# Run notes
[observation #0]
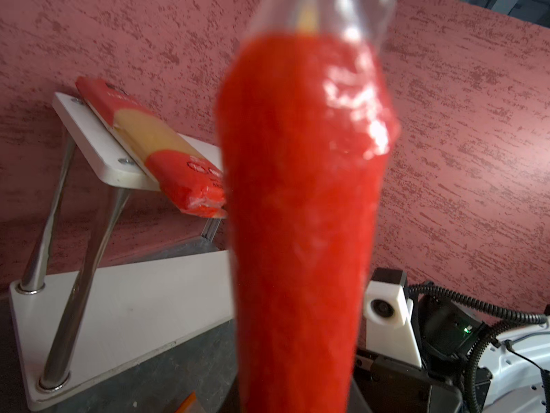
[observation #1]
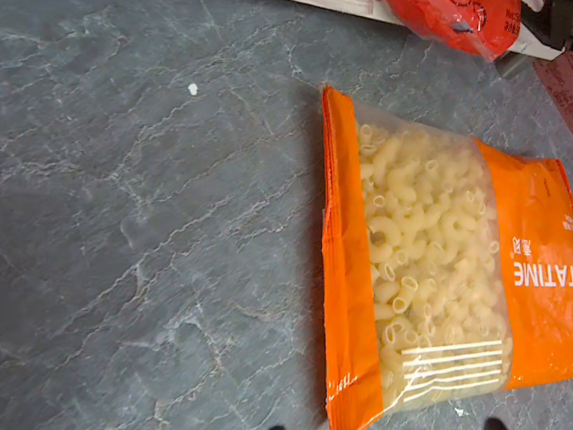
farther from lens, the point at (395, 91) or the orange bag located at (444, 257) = point at (395, 91)
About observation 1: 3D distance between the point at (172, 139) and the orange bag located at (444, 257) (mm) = 171
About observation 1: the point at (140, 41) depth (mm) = 281
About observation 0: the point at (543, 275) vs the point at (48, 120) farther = point at (543, 275)
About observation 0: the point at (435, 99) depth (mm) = 606
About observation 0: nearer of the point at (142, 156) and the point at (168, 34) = point at (142, 156)
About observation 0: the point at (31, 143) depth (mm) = 375
